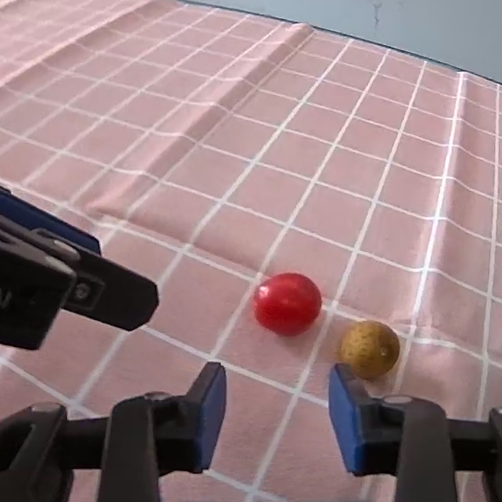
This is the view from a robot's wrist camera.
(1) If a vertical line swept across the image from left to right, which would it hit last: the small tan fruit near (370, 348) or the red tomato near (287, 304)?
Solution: The small tan fruit
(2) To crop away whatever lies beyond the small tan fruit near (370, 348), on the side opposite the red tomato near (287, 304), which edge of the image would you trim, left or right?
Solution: Right
